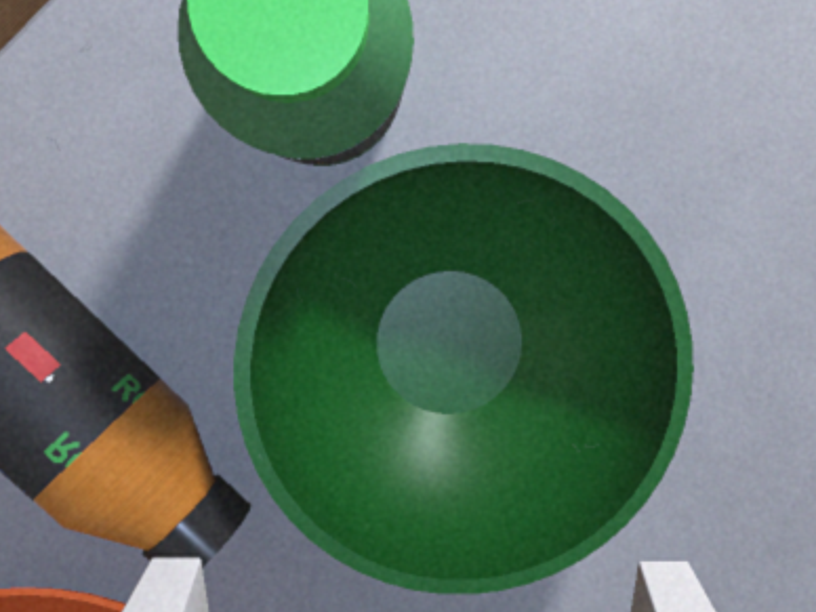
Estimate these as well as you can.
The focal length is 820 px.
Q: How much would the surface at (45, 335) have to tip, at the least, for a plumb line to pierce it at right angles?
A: approx. 48 deg
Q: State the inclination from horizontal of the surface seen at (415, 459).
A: approx. 41 deg
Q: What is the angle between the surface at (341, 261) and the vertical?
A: approx. 42 deg
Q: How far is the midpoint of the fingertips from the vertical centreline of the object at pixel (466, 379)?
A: approx. 2 cm
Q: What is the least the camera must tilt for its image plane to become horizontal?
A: approx. 8 deg
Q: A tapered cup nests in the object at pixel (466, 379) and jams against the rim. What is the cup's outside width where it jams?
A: approx. 11 cm
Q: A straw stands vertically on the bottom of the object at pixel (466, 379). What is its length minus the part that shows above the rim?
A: approx. 5 cm
